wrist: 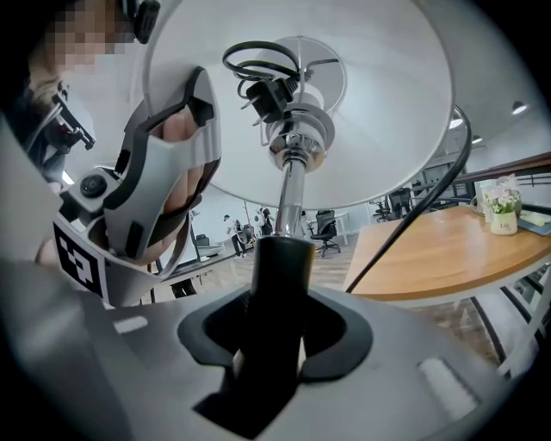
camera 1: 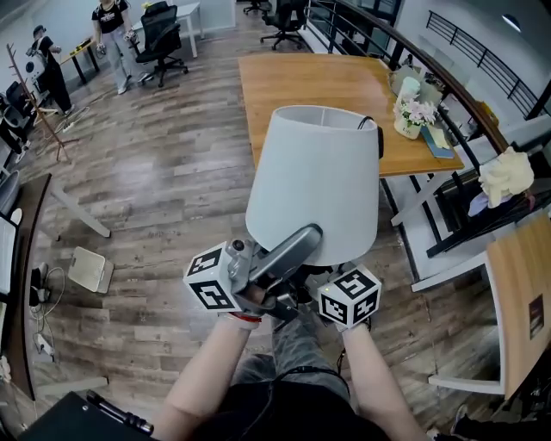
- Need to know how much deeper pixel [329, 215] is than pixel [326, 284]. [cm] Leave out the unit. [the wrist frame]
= 124
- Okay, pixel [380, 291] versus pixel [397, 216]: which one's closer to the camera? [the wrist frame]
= pixel [380, 291]
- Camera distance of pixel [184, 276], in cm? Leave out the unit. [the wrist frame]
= 90
